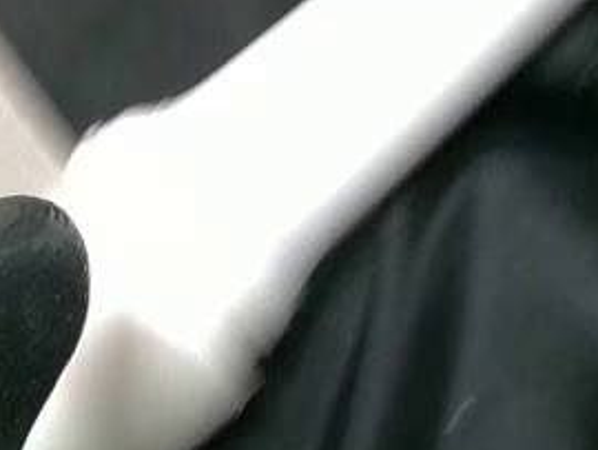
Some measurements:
Tell me which of pixel (71,329) and pixel (530,393) sits nearer to the lens. pixel (71,329)
Is it pixel (21,287) or pixel (370,384) that's closer to the camera? pixel (21,287)
i need the depth for pixel (512,353) 7.1 in
Looking at this photo, what's the depth of pixel (534,213)? 7.8 in
camera to pixel (441,189) distance pls 8.0 in
